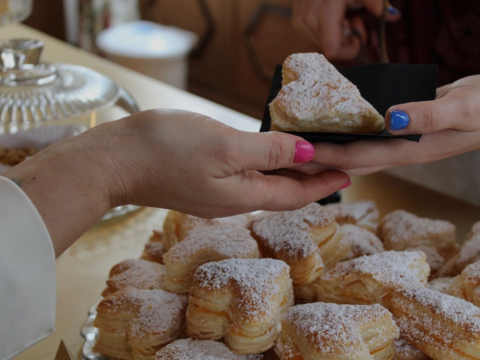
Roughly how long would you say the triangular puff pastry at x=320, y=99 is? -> 3.1 inches
